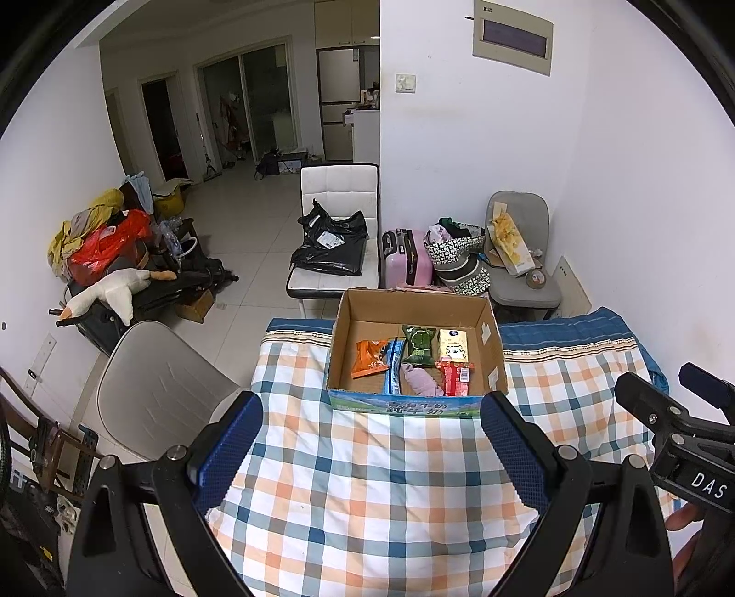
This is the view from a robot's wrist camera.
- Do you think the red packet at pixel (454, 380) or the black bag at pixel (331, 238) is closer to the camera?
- the red packet
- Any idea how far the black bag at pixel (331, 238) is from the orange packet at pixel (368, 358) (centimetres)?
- 89.4 cm
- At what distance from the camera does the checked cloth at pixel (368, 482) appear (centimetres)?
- 43.3 cm
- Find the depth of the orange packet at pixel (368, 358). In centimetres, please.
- 57.4 cm
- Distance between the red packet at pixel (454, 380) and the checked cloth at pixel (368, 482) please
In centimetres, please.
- 25.7 cm
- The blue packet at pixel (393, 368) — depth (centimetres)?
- 57.5 cm
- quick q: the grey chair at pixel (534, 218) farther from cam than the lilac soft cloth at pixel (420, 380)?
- yes
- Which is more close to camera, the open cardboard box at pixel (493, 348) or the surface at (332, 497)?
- the surface at (332, 497)
